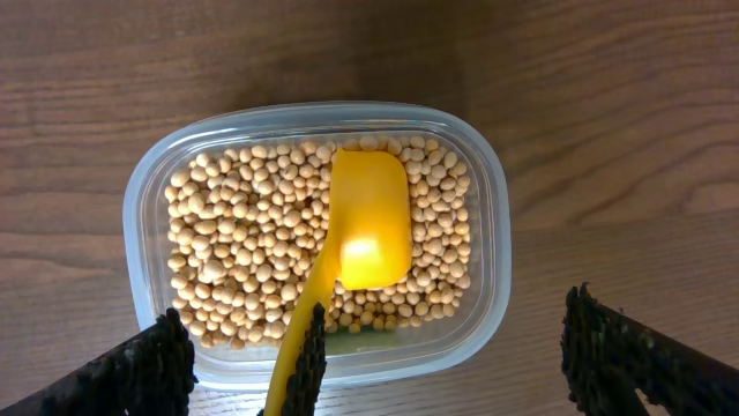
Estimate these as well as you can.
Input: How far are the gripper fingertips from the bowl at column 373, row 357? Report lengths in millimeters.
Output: approximately 81 millimeters
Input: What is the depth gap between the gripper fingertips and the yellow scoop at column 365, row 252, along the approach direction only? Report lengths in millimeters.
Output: approximately 60 millimeters
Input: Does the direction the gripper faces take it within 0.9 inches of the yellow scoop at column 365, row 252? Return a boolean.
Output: true
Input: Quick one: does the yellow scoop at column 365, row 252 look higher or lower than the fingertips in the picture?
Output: higher
